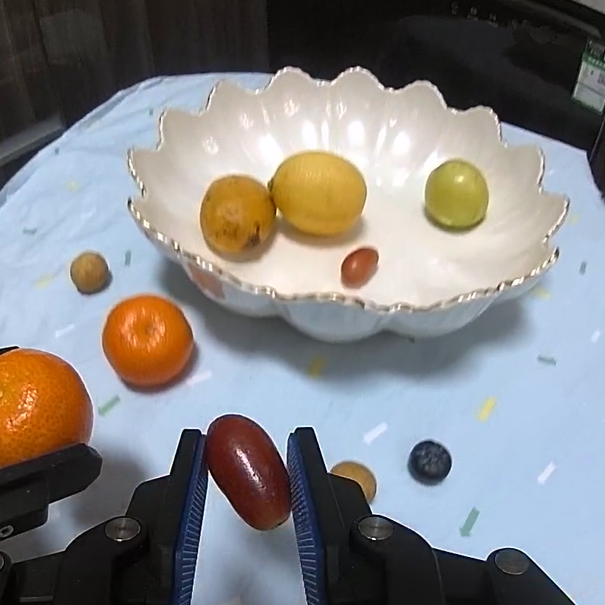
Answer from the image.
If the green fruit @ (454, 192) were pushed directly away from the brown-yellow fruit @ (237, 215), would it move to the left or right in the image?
right

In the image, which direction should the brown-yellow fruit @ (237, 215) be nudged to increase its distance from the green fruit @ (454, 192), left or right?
left

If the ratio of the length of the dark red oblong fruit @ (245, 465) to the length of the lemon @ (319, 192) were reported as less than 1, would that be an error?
no

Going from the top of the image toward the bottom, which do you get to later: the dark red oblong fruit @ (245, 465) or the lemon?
the dark red oblong fruit

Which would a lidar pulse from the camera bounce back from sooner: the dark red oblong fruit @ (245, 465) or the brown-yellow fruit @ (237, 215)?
the dark red oblong fruit

